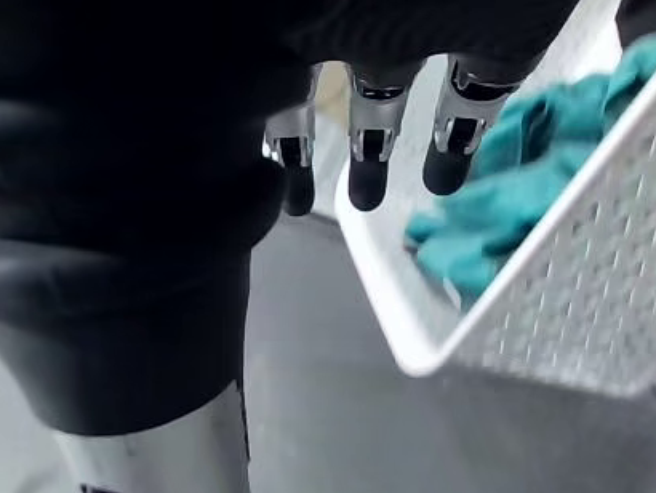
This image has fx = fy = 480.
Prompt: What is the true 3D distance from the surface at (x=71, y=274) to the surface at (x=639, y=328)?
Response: Somewhere around 25.5 cm.

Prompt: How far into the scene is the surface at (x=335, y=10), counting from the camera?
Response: Somewhere near 6.5 cm.

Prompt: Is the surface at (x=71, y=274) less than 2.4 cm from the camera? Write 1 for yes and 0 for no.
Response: 0

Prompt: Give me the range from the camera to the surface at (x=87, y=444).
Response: I'd estimate 6.1 cm.

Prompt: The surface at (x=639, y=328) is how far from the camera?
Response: Somewhere near 23.3 cm.

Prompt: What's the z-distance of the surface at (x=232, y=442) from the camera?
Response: Around 7.3 cm.

